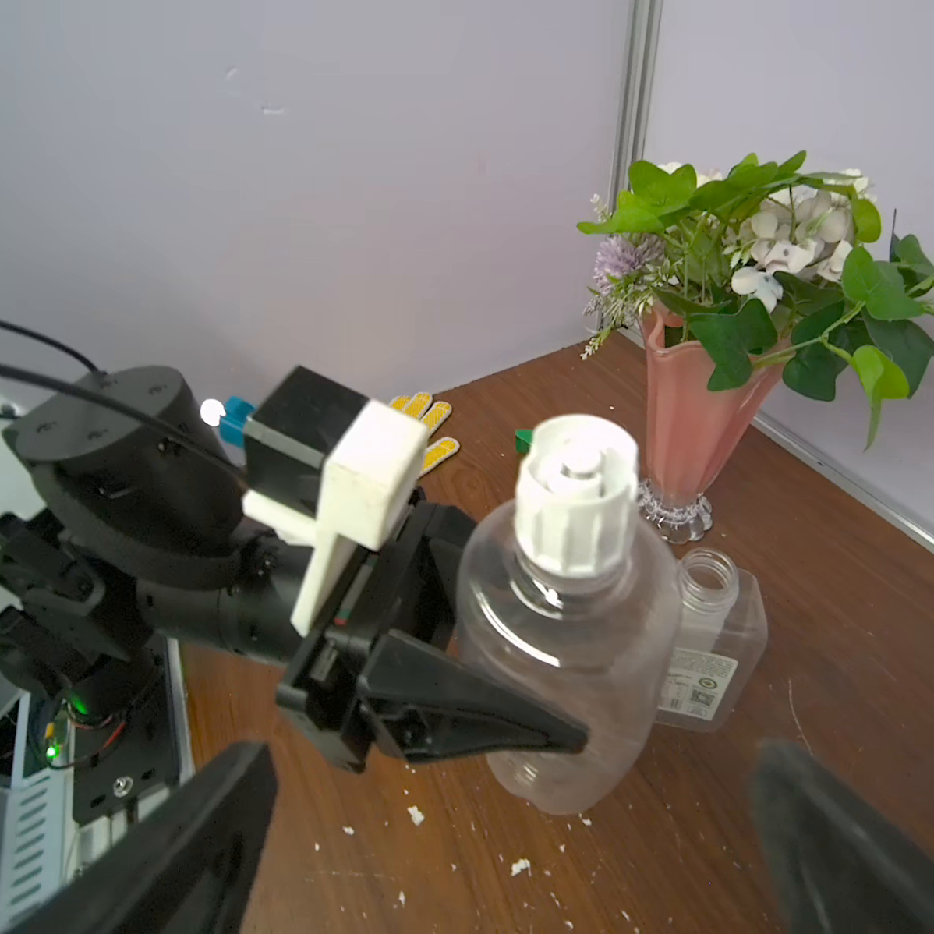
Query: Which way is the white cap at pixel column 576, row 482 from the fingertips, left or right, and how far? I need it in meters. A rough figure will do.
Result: right: 0.02 meters
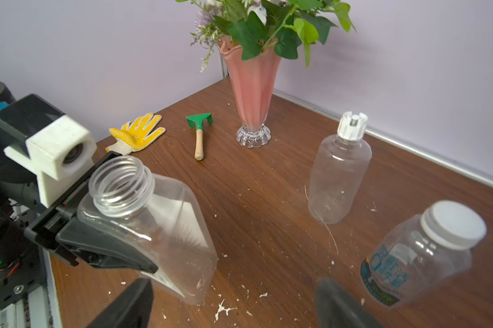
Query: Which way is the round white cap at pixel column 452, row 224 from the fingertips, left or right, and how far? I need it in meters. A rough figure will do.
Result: right: 0.21 meters
